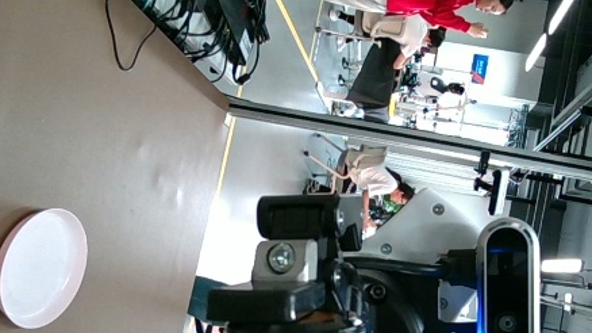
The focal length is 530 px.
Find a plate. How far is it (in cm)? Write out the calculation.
Pixel: (39, 267)
Edges: (13, 321), (68, 211)
Size in the image = sqrt((68 - 13)^2 + (321 - 211)^2) = 123 px
True size ≈ 18.9 cm
Depth = focal length * true size / size in the image = 530 * 18.9 / 123 = 81.4 cm
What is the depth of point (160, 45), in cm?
105.2
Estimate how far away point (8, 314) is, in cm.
76.6
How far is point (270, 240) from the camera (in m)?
0.215
